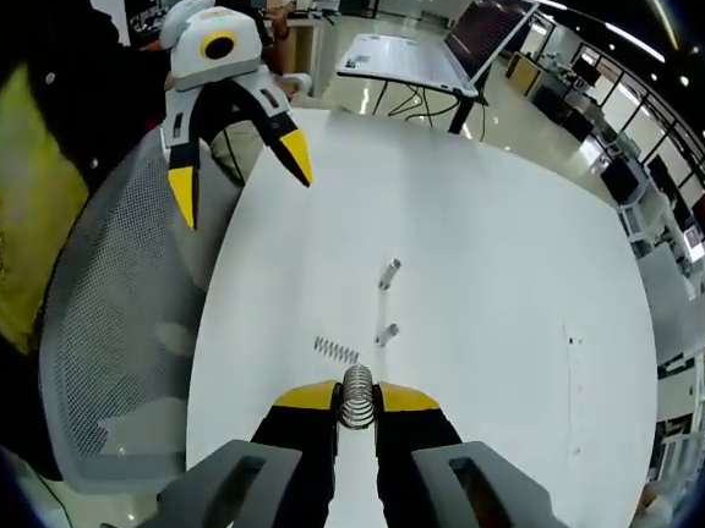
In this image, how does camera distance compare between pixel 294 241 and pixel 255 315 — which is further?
pixel 294 241

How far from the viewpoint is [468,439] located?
0.811ft

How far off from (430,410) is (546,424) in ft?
1.25

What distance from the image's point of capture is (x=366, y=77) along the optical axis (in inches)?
15.06

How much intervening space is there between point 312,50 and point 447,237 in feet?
7.18

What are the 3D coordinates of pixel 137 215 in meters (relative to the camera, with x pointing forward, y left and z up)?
(0.221, 0.249, 0.059)

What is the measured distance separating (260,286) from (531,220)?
521 millimetres

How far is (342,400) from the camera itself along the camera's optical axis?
0.10 m

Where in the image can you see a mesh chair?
(110, 315)

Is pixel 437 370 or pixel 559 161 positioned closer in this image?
pixel 437 370

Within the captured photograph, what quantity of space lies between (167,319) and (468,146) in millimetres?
671

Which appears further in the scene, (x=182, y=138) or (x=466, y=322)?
(x=466, y=322)

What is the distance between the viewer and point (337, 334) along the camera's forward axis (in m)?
0.30

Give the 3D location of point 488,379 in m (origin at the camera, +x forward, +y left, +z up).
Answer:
(0.288, -0.183, -0.153)

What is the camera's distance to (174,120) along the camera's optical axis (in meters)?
0.15

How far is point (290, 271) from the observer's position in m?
0.33

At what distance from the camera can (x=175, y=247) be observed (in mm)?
279

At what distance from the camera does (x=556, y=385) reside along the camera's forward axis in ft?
0.95
